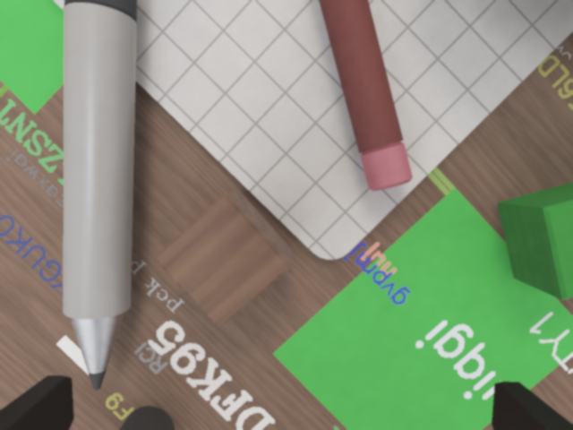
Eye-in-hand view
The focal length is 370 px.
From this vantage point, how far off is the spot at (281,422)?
I'd say 13.2cm.
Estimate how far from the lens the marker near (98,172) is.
Roughly 10.3cm.
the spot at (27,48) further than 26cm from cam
no
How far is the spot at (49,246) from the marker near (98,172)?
Roughly 4.4cm in a straight line.
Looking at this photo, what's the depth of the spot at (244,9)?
Close to 11.5cm.
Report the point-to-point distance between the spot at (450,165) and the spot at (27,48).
Just about 14.5cm.
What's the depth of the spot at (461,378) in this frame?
Estimated at 12.9cm.
